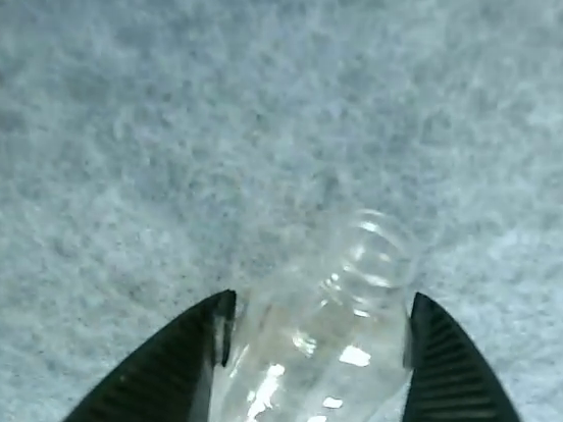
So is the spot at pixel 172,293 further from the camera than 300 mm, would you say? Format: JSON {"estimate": false}
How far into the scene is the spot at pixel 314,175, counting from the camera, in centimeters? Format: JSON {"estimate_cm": 11.1}
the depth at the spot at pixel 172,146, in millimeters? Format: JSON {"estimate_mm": 113}
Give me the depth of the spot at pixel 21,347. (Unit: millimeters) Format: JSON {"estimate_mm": 161}
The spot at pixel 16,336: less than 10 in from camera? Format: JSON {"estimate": true}
